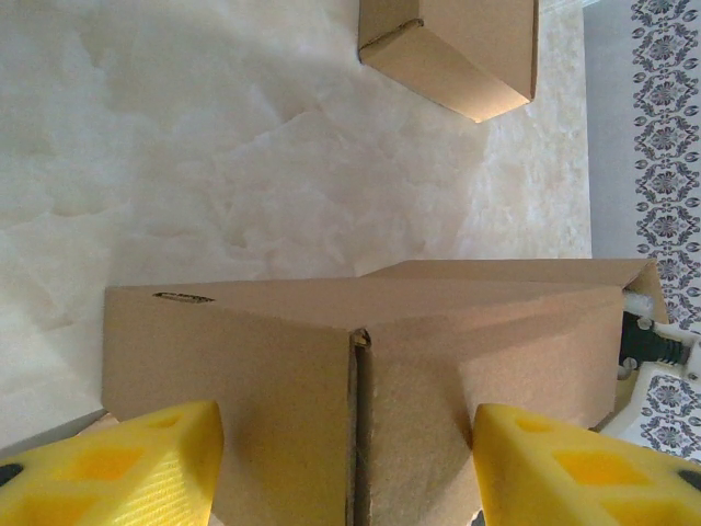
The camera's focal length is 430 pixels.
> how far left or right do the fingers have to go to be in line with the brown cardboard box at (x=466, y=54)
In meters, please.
right: 0.077 m
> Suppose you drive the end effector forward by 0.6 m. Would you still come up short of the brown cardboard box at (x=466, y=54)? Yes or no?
no
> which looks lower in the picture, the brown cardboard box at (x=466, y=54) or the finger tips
the finger tips
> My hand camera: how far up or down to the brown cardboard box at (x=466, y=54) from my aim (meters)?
up: 0.074 m
